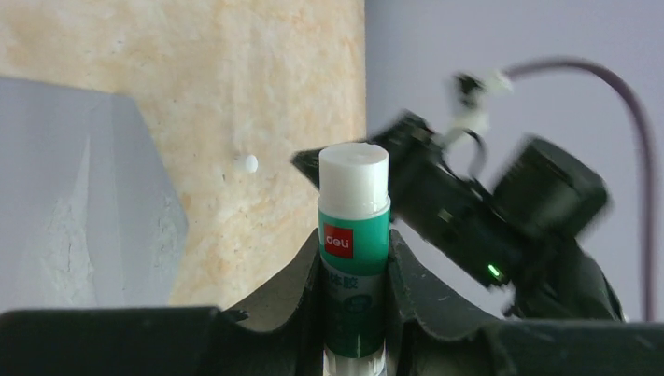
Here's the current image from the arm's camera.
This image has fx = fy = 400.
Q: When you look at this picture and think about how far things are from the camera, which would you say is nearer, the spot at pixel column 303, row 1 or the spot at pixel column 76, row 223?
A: The spot at pixel column 76, row 223
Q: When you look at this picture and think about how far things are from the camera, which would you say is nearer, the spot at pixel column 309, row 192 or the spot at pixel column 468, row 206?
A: The spot at pixel column 468, row 206
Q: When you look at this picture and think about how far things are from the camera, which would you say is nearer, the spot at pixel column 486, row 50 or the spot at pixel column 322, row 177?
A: The spot at pixel column 322, row 177
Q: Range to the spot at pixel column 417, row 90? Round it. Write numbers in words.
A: Seventy-eight centimetres
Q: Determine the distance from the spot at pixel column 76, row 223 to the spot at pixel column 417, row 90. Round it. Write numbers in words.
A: Sixty-three centimetres
